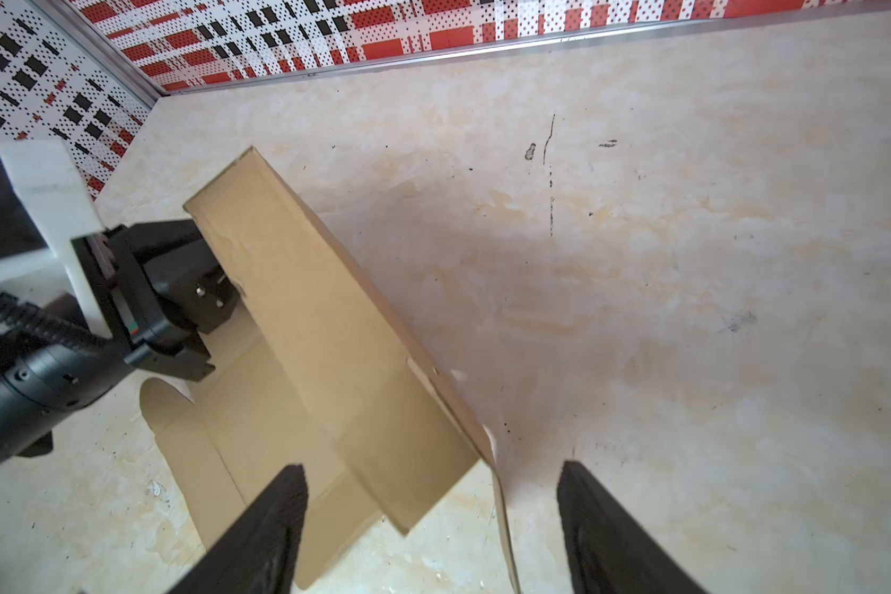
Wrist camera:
- How much distance separates the camera from the box seen at [326, 392]?
- About 16.0 cm.
- Before grasping the box seen at [326, 392], does the gripper need to go left? (yes/no)
- Yes.
